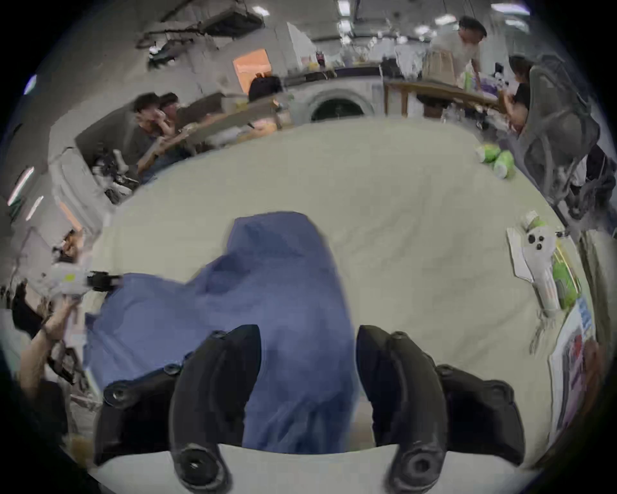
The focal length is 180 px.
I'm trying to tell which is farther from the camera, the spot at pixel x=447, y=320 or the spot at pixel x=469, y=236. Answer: spot at pixel x=469, y=236
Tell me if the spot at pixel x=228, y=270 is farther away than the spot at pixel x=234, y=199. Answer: no
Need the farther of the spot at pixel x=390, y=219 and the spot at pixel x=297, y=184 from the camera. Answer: spot at pixel x=297, y=184
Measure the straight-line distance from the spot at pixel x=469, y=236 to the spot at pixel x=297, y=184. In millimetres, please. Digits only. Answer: 309
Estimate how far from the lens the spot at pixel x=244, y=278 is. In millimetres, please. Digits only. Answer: 211
